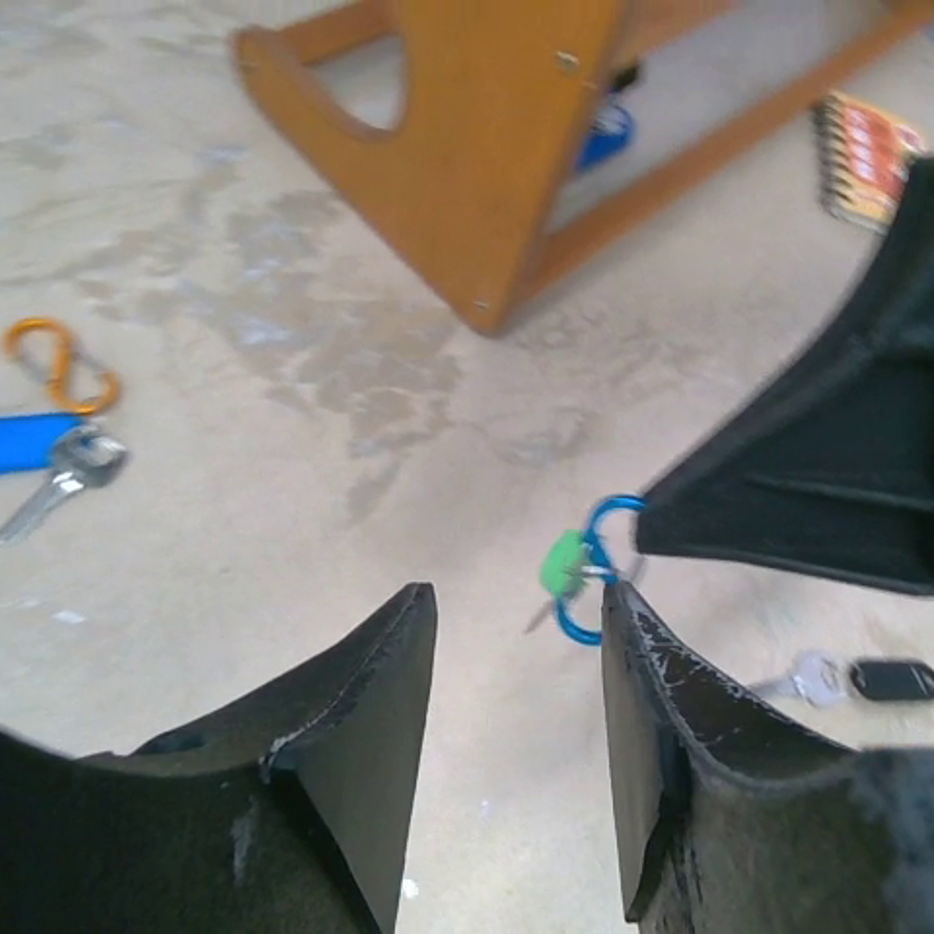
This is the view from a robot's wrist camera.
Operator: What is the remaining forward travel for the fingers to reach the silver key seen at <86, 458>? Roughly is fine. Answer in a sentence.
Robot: The gripper's remaining advance to be level with the silver key seen at <86, 458> is 5 inches.
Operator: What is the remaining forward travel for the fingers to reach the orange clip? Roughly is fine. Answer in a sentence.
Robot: The gripper's remaining advance to be level with the orange clip is 6 inches.
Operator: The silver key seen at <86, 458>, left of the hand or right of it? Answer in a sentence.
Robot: The side of the gripper that the silver key seen at <86, 458> is on is the left.
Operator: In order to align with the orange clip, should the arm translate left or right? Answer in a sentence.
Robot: In this image, the orange clip sits on the gripper's left.
